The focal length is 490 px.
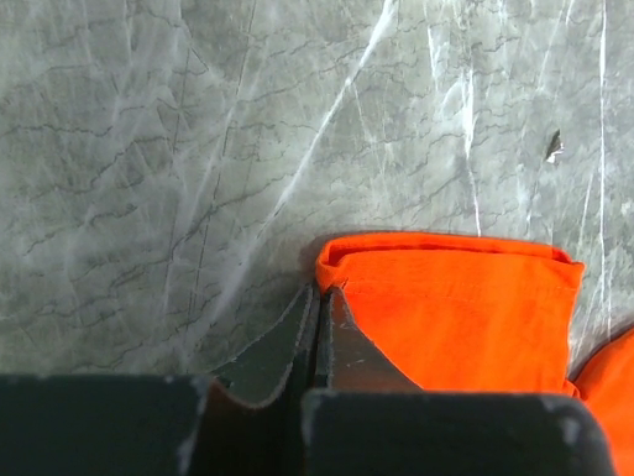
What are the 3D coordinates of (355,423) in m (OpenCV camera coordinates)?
(0.003, 0.012, 0.032)

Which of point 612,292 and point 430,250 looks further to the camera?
point 612,292

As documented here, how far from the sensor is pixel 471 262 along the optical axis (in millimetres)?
189

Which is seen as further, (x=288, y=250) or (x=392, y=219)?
(x=392, y=219)

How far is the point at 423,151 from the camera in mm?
170

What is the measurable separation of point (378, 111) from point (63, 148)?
3.62 inches

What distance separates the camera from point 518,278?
0.678 ft

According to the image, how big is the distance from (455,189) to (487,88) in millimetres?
42

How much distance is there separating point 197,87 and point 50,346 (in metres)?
0.07

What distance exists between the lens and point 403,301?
0.572 ft

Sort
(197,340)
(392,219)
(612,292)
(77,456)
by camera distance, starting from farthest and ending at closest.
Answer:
(612,292) → (392,219) → (197,340) → (77,456)

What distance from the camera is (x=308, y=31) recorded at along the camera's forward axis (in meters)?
0.14

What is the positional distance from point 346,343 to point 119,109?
7.6cm

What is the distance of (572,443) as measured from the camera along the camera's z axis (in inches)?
1.20

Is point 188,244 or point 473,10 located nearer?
point 188,244

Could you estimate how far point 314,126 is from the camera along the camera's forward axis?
0.14 meters

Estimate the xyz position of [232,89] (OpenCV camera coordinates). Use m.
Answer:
(-0.022, -0.039, 0.130)

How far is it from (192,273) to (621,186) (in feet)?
0.78

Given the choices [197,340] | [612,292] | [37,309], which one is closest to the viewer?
[37,309]

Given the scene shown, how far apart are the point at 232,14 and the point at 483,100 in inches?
4.07

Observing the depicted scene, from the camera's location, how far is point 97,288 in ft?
0.39

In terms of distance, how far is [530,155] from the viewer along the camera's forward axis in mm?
205

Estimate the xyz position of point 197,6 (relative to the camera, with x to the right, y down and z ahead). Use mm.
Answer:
(-30, -57, 121)
